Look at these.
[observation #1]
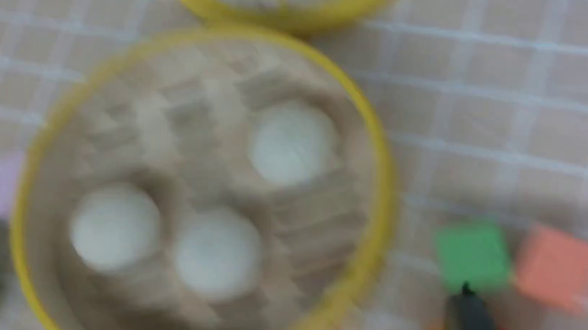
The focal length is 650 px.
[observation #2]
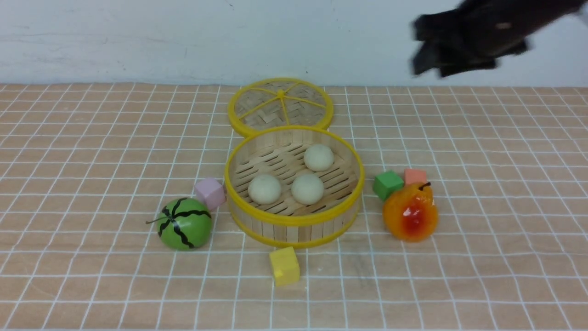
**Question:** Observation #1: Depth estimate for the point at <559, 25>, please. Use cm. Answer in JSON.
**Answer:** {"result_cm": 39.5}

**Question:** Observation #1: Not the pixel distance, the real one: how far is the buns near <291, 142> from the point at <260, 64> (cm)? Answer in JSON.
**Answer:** {"result_cm": 6.7}

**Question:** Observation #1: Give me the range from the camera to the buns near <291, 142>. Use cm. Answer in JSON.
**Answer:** {"result_cm": 36.6}

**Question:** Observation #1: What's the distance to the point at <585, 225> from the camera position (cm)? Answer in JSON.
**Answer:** {"result_cm": 36.4}

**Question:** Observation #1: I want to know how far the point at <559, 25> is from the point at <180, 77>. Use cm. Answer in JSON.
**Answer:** {"result_cm": 23.6}

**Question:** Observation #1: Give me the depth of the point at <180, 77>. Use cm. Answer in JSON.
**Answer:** {"result_cm": 42.3}

